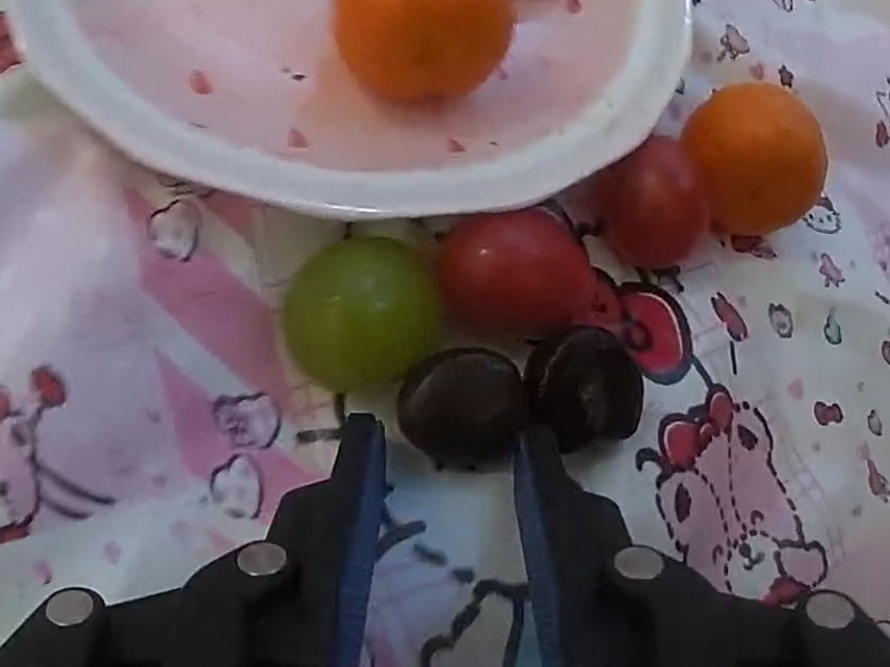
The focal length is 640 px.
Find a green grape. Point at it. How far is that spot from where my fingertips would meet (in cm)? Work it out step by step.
Where the fingertips would meet: at (445, 445), depth ~ 13.1 cm
Green grape: at (364, 308), depth ~ 12.2 cm
Forward = object depth - fingertip depth = 12.2 - 13.1 = -0.9 cm
Right of the fingertips ~ -1.5 cm
Down from the fingertips ~ -2.9 cm
Straight-line distance = sqrt(forward**2 + right**2 + down**2) = sqrt((-0.9)**2 + (-1.5)**2 + (-2.9)**2) = 3.4 cm
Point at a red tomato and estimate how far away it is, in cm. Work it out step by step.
Pixel: (507, 270)
Edges: (508, 212), (521, 333)
Size in pixels = sqrt((521 - 508)**2 + (333 - 212)**2) = 122 px
Physical size ~ 2.6 cm
Distance = focal length * physical size / size in pixels = 640 * 2.6 / 122 = 13.6 cm
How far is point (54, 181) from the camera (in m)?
0.118
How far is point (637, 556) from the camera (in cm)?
7.7
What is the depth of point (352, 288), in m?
0.123
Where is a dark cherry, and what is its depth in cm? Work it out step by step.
Pixel: (583, 382)
Edges: (571, 330), (596, 440)
Size in pixels = sqrt((596 - 571)**2 + (440 - 330)**2) = 113 px
Physical size ~ 2.3 cm
Distance = focal length * physical size / size in pixels = 640 * 2.3 / 113 = 13.0 cm
